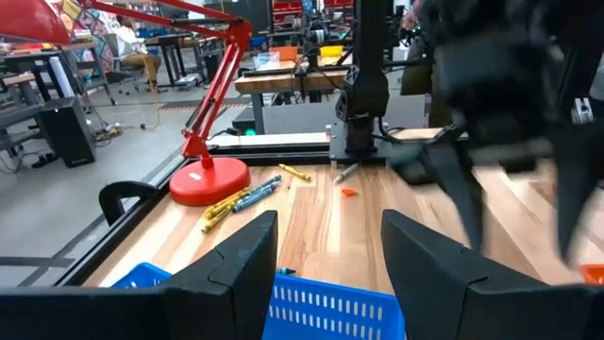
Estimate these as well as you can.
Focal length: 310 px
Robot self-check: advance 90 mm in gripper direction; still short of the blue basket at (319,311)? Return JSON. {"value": true}
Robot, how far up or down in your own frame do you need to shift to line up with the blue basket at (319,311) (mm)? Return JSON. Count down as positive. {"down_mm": 165}
